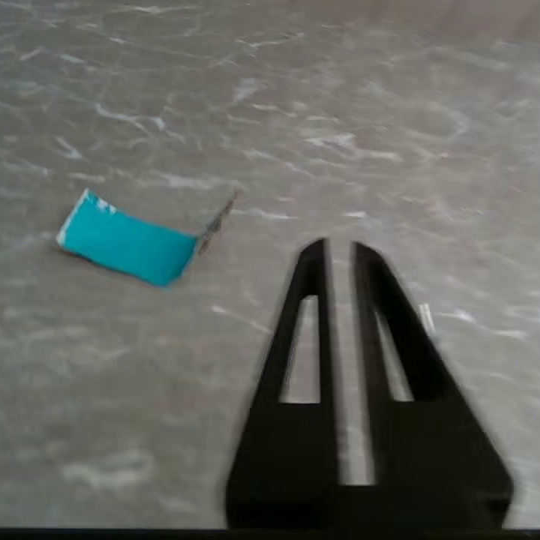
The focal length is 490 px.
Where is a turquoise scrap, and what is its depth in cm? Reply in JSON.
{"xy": [128, 244], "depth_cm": 29.9}
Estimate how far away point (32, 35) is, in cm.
35.4
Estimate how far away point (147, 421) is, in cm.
25.7
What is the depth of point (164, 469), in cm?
24.9
